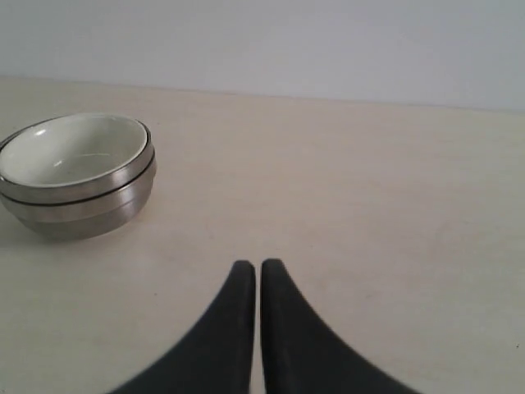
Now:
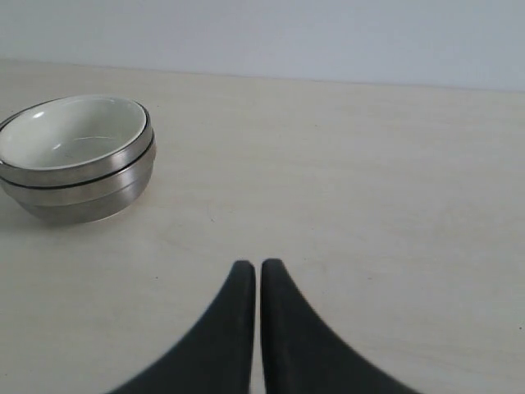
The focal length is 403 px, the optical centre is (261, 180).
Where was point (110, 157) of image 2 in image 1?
[111, 174]
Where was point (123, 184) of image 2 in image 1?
[123, 201]
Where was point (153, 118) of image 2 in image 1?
[154, 136]
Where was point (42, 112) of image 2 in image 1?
[44, 130]
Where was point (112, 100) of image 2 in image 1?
[114, 118]
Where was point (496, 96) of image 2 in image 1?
[492, 114]
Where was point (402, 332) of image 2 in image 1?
[401, 350]
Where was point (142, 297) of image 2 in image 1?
[140, 314]
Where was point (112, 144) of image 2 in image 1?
[114, 162]
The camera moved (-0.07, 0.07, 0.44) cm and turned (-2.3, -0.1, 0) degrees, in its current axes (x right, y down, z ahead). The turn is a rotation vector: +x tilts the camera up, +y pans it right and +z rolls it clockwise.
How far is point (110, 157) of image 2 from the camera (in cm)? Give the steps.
Same point in image 1: (111, 174)
Lens distortion: small
Without the rotation = (111, 174) rotated by (2.3, 0.1, 0) degrees = (112, 158)
Disparity in x = 112 − 110 = 2 px, too small to triangulate
Estimated depth ≈ 33.4 cm
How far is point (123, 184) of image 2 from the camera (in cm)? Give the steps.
Same point in image 1: (123, 201)
Lens distortion: small
Without the rotation = (123, 201) rotated by (2.3, 0.1, 0) degrees = (124, 185)
Disparity in x = 124 − 123 = 1 px, too small to triangulate
Estimated depth ≈ 35.4 cm
